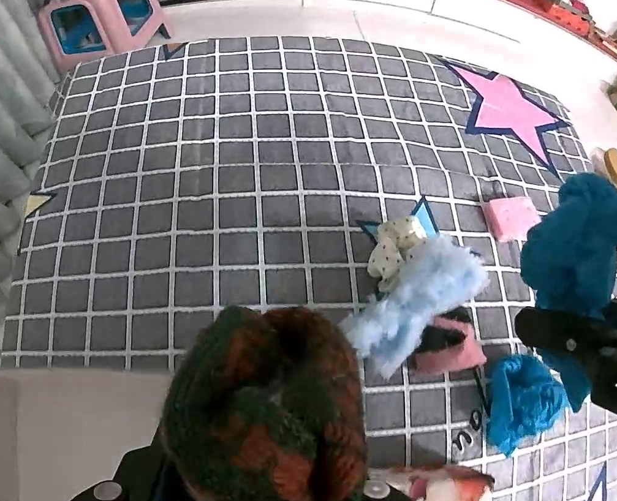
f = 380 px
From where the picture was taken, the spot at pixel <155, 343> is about 330 millimetres away.
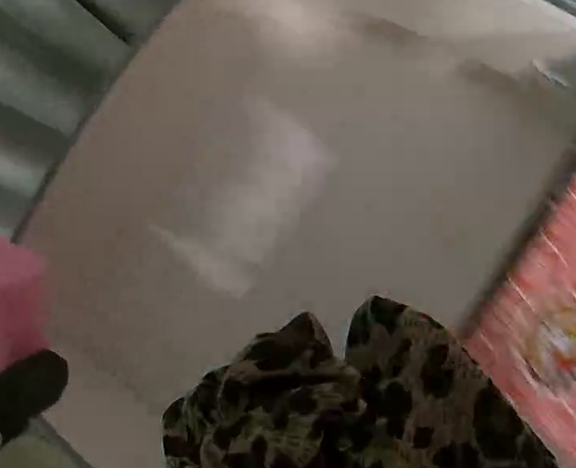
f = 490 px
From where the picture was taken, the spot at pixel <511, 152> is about 242 millimetres away.
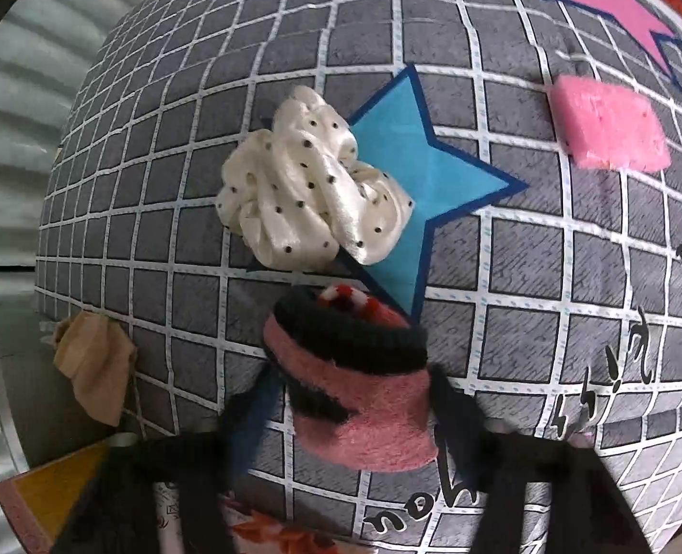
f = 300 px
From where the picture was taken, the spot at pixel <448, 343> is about 118 millimetres away.
